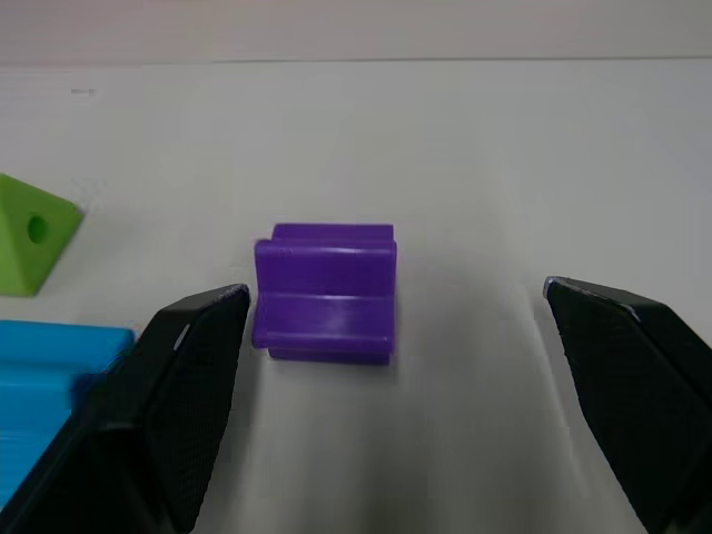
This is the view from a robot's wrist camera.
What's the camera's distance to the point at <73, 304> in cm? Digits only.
11.1
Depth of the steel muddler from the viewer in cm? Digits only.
not in this picture
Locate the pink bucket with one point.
not visible
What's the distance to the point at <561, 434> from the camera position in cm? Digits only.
8.9
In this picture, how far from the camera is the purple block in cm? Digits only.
9.3
